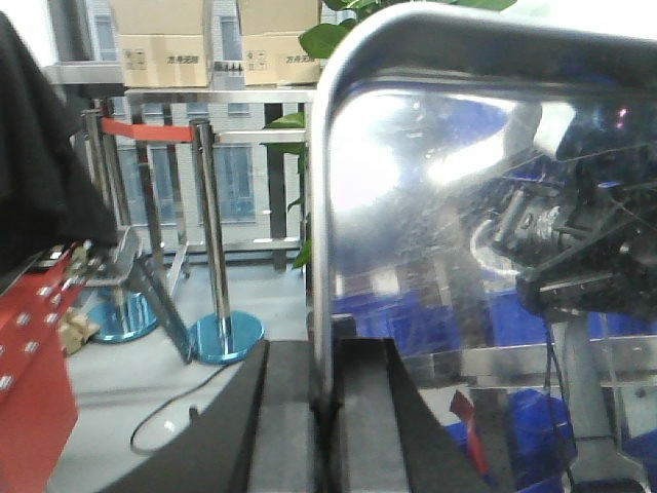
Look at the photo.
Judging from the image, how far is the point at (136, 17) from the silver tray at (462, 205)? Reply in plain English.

Around 1413 mm.

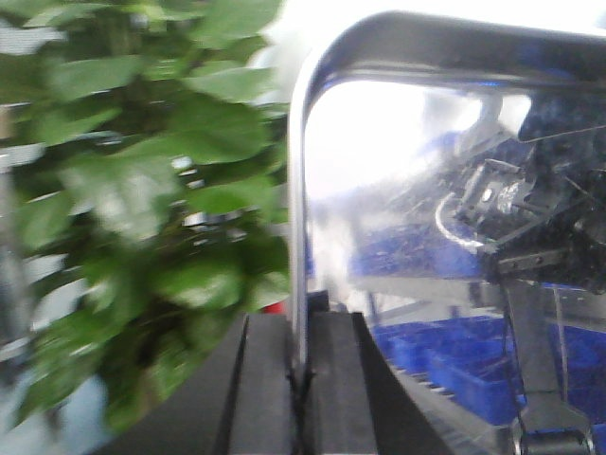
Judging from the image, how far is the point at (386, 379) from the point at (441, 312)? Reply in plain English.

Around 166 mm.

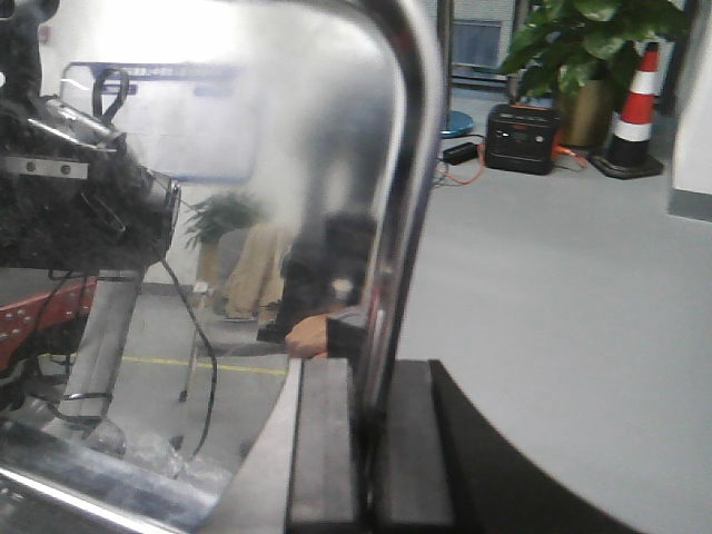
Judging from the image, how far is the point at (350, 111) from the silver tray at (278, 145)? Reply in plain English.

Around 73 mm.

